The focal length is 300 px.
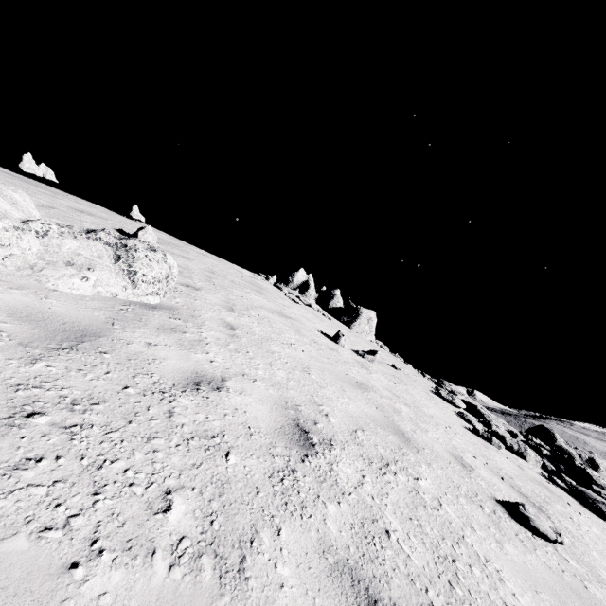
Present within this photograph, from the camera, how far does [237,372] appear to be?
3600 mm

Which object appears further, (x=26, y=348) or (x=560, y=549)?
(x=560, y=549)

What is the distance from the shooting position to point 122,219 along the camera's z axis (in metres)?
11.6

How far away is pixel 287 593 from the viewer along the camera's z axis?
1.35 m

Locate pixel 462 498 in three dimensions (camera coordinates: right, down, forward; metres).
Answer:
(1.72, 2.11, 3.28)

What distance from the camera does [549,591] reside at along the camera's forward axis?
2.38 m

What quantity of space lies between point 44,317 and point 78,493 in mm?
2014

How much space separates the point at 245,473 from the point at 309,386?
244 cm

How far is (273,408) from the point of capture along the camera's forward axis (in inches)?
123

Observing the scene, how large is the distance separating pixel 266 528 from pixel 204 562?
1.33 feet

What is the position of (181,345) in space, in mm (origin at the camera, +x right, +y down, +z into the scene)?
(-1441, 499, 3588)

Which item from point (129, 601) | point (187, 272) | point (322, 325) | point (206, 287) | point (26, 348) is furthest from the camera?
point (322, 325)

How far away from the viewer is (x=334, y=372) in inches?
234

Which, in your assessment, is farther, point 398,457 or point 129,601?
point 398,457

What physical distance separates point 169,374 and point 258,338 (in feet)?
9.21

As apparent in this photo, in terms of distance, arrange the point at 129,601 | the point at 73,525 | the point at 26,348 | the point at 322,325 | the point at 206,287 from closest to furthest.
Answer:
the point at 129,601 → the point at 73,525 → the point at 26,348 → the point at 206,287 → the point at 322,325

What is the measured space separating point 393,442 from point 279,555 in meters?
2.72

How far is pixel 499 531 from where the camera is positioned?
2.96 m

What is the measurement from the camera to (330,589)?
57.8 inches

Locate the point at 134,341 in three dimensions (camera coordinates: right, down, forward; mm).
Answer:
(-1721, 393, 3104)

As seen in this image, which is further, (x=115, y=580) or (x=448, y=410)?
(x=448, y=410)

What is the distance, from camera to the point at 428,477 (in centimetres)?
334

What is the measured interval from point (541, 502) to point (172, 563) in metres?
5.93
